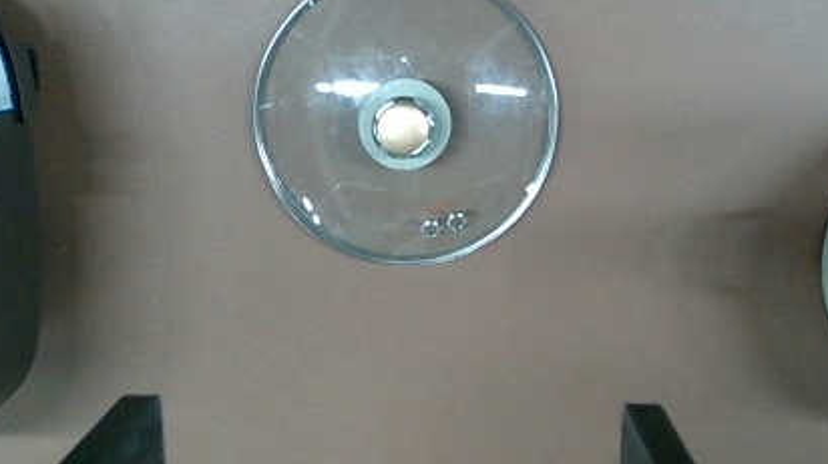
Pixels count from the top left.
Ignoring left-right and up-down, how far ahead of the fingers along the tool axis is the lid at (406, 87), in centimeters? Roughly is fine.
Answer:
About 43 centimeters
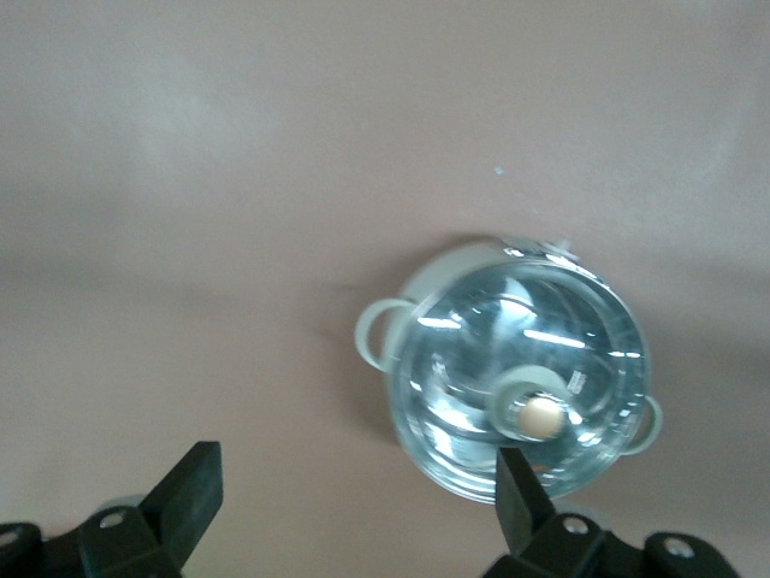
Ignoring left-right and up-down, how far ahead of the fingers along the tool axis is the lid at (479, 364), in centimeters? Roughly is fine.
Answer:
About 36 centimeters
